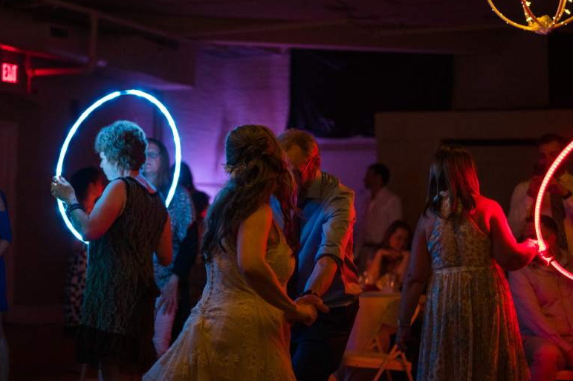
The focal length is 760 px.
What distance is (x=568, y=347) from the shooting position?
483cm

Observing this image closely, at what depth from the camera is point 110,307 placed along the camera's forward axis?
3.56m

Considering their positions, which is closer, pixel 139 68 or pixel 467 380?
pixel 467 380

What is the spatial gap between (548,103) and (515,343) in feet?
20.0

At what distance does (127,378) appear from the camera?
3574mm

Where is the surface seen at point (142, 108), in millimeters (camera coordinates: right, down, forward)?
(-1928, -1103, 10116)

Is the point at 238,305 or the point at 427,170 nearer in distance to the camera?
the point at 238,305

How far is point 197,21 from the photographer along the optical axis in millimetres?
9211

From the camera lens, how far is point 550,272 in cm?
497

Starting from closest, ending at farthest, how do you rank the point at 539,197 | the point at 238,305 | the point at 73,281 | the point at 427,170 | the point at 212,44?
the point at 238,305 → the point at 539,197 → the point at 73,281 → the point at 427,170 → the point at 212,44

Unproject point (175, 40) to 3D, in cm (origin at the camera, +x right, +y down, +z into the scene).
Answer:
(-142, -192, 972)

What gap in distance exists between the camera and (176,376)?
101 inches

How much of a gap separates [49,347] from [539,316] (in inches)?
188

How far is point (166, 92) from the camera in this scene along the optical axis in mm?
10351

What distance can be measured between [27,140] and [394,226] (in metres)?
4.53

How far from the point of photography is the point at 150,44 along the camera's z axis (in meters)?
9.10

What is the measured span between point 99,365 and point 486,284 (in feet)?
6.47

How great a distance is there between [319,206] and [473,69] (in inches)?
277

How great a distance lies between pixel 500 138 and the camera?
8.34 m

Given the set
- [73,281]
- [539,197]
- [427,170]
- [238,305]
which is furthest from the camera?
[427,170]

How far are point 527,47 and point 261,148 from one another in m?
7.65

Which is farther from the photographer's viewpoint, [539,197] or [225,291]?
[539,197]

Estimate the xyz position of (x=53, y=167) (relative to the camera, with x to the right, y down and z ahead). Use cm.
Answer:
(-270, -27, 869)
